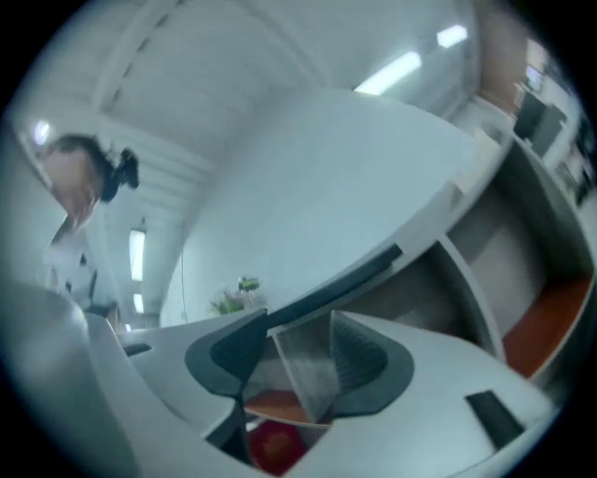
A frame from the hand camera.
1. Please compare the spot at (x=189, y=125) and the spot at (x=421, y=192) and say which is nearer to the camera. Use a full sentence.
In this photo, of the spot at (x=189, y=125) and the spot at (x=421, y=192), the one closer to the camera is the spot at (x=421, y=192).
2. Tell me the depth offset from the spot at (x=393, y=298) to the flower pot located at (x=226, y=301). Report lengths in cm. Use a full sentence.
The depth gap between the spot at (x=393, y=298) and the farther flower pot located at (x=226, y=301) is 18.1 cm.
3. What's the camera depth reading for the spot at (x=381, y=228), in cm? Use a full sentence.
Measured from the camera, the spot at (x=381, y=228) is 29.3 cm away.
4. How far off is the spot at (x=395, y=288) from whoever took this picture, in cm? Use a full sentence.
The camera's distance to the spot at (x=395, y=288) comes out to 24.5 cm.
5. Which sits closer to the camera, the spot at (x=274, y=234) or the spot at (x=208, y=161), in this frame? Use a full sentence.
Looking at the spot at (x=274, y=234) and the spot at (x=208, y=161), the camera sits closer to the spot at (x=274, y=234).
